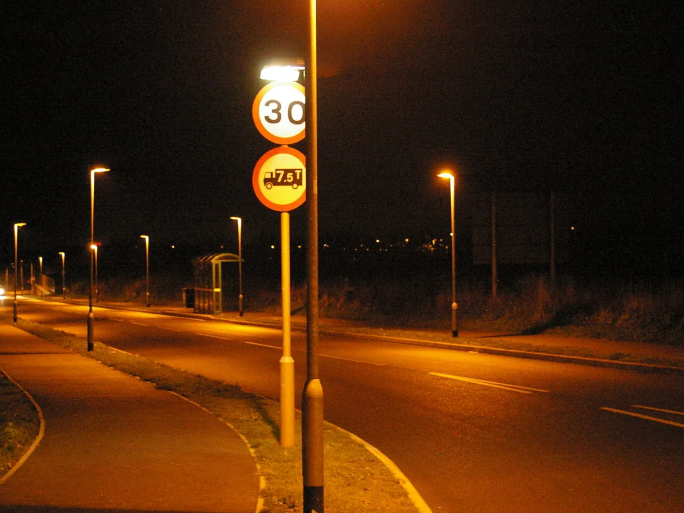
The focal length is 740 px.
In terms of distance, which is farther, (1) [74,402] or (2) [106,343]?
(2) [106,343]

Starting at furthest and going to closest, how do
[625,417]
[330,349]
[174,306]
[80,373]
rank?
[174,306] → [330,349] → [80,373] → [625,417]

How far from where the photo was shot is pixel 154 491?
6553mm

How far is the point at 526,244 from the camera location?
29.6 m

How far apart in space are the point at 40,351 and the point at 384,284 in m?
25.7

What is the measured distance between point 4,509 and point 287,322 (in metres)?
3.64

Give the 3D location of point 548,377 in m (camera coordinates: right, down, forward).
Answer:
(4.39, 2.57, 15.91)

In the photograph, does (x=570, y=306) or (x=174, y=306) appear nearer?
(x=570, y=306)

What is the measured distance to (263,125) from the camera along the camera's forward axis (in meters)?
8.17

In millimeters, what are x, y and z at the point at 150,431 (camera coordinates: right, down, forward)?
(-2418, 2217, 9234)

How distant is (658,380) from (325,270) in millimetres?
60460

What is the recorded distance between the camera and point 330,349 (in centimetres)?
2293

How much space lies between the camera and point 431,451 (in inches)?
356

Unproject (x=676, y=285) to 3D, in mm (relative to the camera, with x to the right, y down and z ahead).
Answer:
(12564, 1096, 28296)

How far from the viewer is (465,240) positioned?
69.2m

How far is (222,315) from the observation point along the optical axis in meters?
41.9

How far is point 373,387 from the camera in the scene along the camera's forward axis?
1468 cm

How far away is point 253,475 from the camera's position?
23.5 feet

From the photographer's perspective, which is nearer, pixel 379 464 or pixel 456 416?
pixel 379 464

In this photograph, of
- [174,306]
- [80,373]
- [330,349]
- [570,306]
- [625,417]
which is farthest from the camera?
[174,306]

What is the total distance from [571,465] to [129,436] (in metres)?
5.18

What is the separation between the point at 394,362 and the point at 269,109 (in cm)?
1179

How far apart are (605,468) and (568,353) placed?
11.9m
